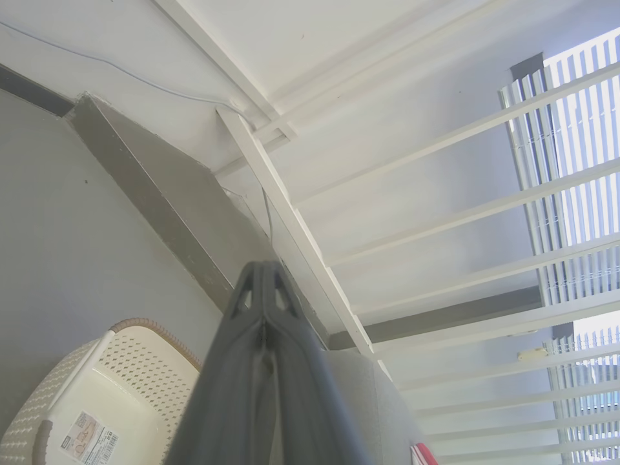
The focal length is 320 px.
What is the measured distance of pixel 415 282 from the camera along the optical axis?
1254mm

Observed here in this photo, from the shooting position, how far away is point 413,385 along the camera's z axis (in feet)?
4.059

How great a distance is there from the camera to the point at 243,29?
1.795ft

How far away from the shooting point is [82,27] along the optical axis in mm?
446

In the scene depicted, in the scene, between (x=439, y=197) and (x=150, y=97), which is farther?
(x=439, y=197)

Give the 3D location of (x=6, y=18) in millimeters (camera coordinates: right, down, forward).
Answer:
(-436, -314, 392)

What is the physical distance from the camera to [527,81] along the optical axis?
2.877ft

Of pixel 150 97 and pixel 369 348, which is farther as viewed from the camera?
pixel 369 348

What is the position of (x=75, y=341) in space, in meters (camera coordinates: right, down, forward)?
(-0.372, 0.174, 0.448)

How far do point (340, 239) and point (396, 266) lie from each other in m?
0.232

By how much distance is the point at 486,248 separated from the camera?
45.65 inches

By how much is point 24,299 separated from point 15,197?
0.170 m

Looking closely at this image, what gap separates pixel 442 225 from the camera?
2.712 ft

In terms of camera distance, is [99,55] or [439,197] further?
[439,197]

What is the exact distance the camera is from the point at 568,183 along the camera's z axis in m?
0.752

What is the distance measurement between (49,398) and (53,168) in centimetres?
41.9

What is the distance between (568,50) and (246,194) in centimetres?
95.4

